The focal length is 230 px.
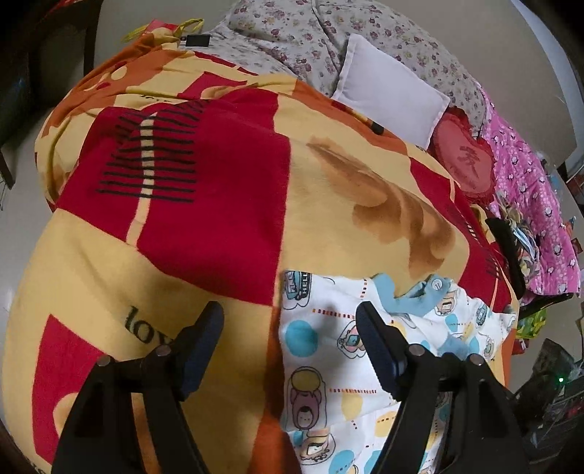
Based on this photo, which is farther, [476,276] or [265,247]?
[476,276]

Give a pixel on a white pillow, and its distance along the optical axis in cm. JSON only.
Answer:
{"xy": [391, 87], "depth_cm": 48.0}

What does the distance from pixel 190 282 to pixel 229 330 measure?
0.044m

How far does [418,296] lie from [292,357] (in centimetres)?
15.5

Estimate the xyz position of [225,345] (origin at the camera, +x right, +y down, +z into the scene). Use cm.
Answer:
(-4.5, 6.9, 13.9)

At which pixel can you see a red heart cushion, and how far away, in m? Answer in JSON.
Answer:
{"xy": [467, 164], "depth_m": 0.584}

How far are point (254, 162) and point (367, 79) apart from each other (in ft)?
1.810

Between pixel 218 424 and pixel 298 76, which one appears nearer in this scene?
pixel 218 424

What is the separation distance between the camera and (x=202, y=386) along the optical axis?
0.391 feet

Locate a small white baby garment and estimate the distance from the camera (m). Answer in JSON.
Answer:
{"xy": [329, 364], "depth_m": 0.129}

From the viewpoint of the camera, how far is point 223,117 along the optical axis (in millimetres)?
161

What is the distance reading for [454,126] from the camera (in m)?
0.581

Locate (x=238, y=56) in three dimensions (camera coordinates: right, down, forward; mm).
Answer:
(-132, -487, 414)

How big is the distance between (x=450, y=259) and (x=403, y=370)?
209 mm

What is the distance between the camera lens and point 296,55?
1.583 ft

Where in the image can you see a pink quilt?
(540, 203)

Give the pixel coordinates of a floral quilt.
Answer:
(310,33)

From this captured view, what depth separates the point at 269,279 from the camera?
17.2cm

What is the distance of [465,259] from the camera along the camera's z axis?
22.1 centimetres

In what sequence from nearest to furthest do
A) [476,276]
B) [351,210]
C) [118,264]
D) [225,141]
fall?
[118,264] < [225,141] < [351,210] < [476,276]

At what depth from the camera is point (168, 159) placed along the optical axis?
0.157 m

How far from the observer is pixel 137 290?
5.09 inches
